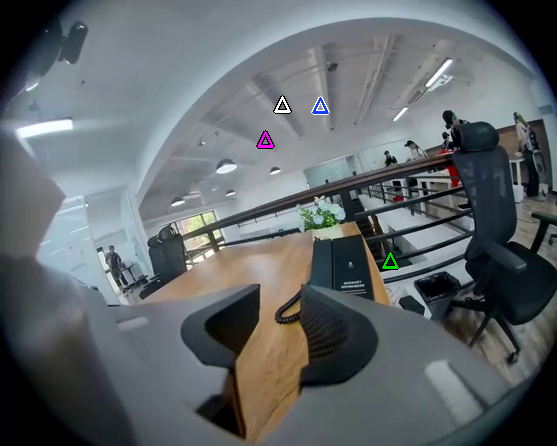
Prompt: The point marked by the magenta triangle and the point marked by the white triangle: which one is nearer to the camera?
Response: The point marked by the white triangle.

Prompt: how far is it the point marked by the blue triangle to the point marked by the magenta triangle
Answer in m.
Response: About 2.33 meters.

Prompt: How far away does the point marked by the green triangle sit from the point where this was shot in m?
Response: About 0.76 meters.

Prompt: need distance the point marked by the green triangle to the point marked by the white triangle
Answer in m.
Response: About 4.24 meters.

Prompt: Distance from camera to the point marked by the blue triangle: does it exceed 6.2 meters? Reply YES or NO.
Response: NO.

